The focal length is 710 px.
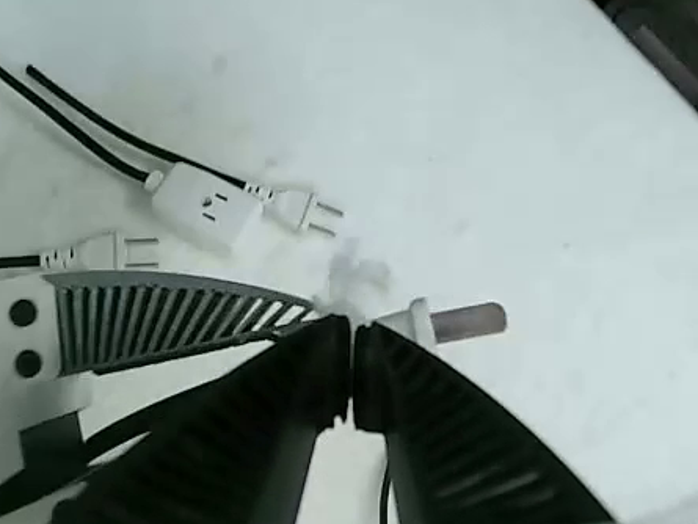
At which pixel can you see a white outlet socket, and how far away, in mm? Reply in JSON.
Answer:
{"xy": [207, 211], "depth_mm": 351}

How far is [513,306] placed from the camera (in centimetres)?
38.4

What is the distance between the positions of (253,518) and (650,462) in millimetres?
344

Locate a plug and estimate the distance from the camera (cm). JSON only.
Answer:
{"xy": [292, 203], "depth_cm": 37.2}

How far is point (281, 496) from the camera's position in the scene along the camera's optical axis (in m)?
0.099

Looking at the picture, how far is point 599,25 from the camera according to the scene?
454mm

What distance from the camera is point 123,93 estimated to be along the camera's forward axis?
0.381 metres

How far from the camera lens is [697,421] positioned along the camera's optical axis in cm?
38.4

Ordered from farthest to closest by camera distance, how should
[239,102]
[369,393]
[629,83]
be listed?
[629,83]
[239,102]
[369,393]

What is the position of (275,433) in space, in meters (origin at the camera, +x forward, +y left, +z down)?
(0.100, 0.010, 0.024)

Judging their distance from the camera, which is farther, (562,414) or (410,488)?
(562,414)

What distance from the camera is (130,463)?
0.309ft

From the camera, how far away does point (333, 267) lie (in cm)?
37.4

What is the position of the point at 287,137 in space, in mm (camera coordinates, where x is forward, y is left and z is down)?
(391, 34, -69)

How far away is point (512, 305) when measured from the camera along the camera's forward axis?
1.262ft

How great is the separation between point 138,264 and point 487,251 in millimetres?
184

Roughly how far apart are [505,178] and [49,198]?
0.244 meters
